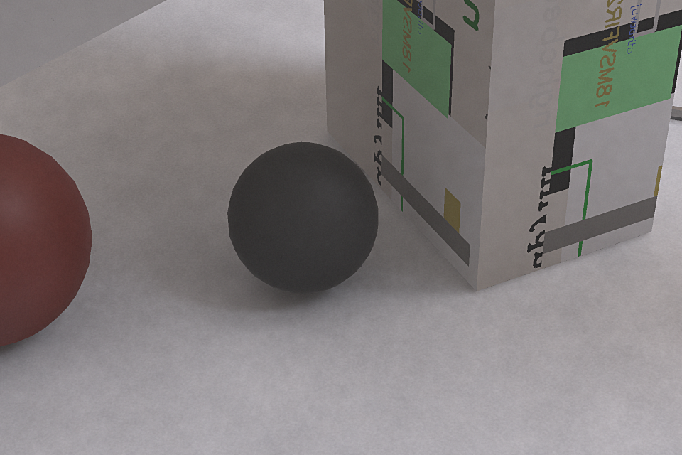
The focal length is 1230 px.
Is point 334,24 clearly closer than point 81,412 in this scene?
No

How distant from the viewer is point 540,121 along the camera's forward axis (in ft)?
1.078

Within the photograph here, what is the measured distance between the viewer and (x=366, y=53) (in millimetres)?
378

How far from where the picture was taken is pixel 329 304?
0.351 meters

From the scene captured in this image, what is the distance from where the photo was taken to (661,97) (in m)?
0.345

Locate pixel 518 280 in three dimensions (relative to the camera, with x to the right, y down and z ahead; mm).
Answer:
(52, 15, 359)

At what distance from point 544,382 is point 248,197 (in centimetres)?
9.3

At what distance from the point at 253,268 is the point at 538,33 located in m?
0.100

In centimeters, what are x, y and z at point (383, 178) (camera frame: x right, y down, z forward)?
(1.4, -1.6, 39.2)

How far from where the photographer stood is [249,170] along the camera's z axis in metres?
0.340

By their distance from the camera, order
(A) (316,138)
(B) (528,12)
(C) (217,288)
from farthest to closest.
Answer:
(A) (316,138), (C) (217,288), (B) (528,12)

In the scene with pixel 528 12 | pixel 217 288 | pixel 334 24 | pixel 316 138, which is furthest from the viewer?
pixel 316 138

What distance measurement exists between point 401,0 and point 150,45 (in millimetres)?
163

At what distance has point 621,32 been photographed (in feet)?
1.065

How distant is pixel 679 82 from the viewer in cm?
45.0

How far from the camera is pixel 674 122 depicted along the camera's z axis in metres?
0.428

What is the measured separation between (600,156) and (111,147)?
169 mm

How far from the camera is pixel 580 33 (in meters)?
0.318

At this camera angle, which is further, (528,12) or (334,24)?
(334,24)

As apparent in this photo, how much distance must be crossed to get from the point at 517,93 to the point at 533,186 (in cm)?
3.3

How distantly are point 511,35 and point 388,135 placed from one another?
0.259 ft

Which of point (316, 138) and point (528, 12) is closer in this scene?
point (528, 12)

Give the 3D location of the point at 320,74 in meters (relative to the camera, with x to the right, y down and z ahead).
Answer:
(-0.008, -0.057, 0.459)
